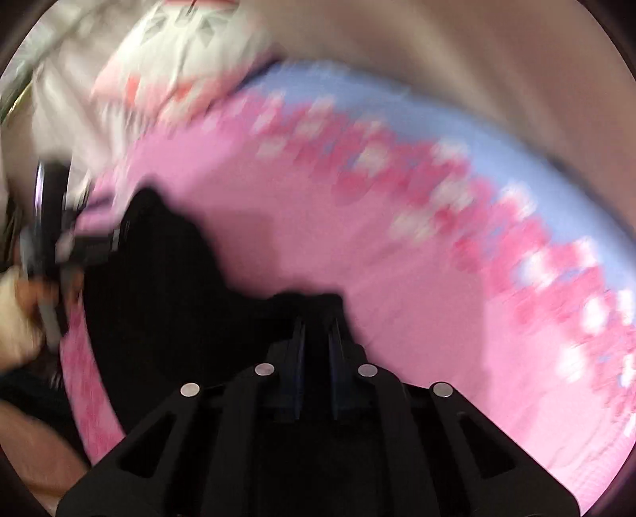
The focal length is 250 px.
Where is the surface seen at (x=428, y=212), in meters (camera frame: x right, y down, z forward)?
(0.106, -0.045, 0.213)

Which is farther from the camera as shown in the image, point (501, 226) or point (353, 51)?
point (353, 51)

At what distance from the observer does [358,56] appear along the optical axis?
11.47 inches

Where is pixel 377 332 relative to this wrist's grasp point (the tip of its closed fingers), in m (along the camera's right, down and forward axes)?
(0.045, 0.016, 0.044)

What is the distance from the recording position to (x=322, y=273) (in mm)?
205

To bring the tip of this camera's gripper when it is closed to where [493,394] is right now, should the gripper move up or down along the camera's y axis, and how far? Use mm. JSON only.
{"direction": "down", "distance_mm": 64}

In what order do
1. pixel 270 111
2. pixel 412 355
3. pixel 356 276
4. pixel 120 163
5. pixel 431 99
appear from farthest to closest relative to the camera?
1. pixel 120 163
2. pixel 270 111
3. pixel 431 99
4. pixel 356 276
5. pixel 412 355

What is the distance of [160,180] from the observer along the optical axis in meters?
0.35

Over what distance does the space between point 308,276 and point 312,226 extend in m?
0.05

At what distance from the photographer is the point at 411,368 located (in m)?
0.15

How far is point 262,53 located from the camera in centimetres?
35.5

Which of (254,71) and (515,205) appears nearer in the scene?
(515,205)

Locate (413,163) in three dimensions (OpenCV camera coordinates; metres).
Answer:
(0.110, -0.109, 0.246)

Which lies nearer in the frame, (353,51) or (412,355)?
(412,355)

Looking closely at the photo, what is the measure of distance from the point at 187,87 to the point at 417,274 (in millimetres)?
509

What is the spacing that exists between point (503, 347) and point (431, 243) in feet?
0.36

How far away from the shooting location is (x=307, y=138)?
305 mm

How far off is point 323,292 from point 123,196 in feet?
1.49

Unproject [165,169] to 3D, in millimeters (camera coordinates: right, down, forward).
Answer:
(-273, -165, 364)

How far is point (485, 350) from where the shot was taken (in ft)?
0.48

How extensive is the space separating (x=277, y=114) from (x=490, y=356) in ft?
1.42

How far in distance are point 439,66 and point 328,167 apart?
19.5 centimetres

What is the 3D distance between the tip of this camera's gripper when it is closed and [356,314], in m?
0.06

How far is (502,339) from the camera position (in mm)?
147

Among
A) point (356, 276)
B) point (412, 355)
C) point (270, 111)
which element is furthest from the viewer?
point (270, 111)

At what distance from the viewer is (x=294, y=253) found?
220mm

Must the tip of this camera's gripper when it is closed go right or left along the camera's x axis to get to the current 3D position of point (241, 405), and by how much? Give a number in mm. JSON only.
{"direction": "left", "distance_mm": 22}
